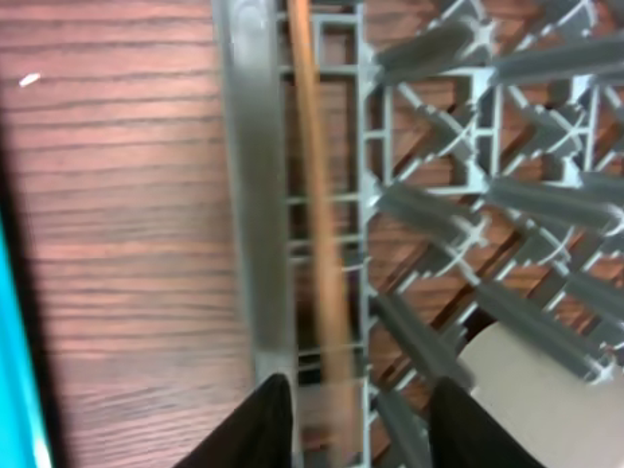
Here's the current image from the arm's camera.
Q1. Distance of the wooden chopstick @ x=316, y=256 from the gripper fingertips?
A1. 112 mm

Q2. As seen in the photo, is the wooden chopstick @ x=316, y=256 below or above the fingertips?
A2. above

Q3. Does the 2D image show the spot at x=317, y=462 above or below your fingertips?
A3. below

